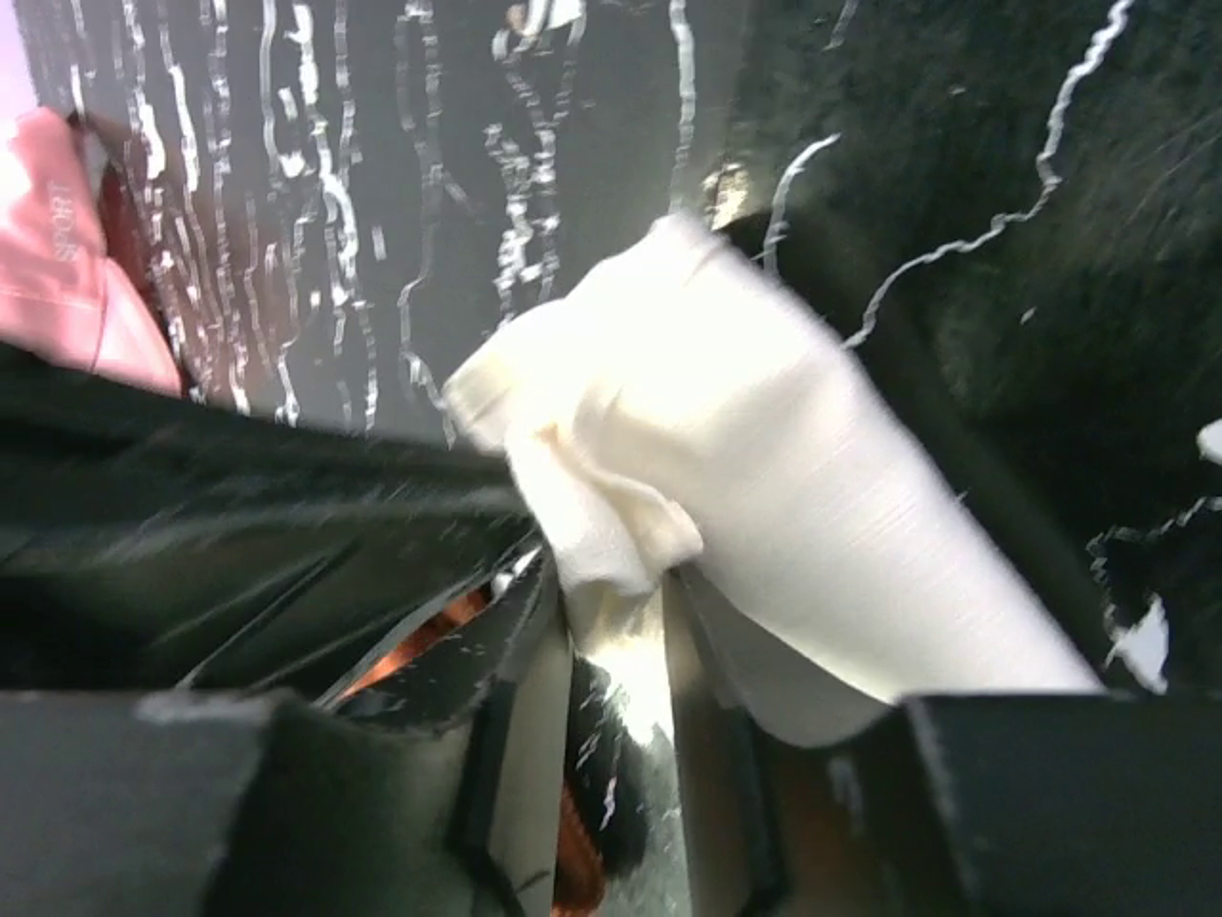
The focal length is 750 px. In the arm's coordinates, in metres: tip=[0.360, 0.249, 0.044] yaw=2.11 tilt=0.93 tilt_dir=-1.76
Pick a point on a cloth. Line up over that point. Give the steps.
Cloth: at (676, 415)
Going straight down, the gripper lands at: (711, 520)
Error right in the image ≈ 0.019 m, after correcting for the viewing angle (in raw pixels, the point is left of the landing spot)
Error up in the image ≈ 0.034 m
Image right, in the arm's axes = (cos(yaw), sin(yaw)) = (cos(2.11), sin(2.11)) = (-0.513, 0.858)
Image up, in the arm's axes = (-sin(yaw), cos(yaw)) = (-0.858, -0.513)
Move = error right * image right + error up * image up = 0.019 * (-0.513, 0.858) + 0.034 * (-0.858, -0.513) = (-0.039, -0.001) m
Goal = tip + move = (0.360, 0.249) + (-0.039, -0.001) = (0.321, 0.248) m
Length of the move = sqrt((-0.039)^2 + (-0.001)^2) = 0.039 m
Lined up already (within 0.02 m)? 0.039 >= 0.02, so no
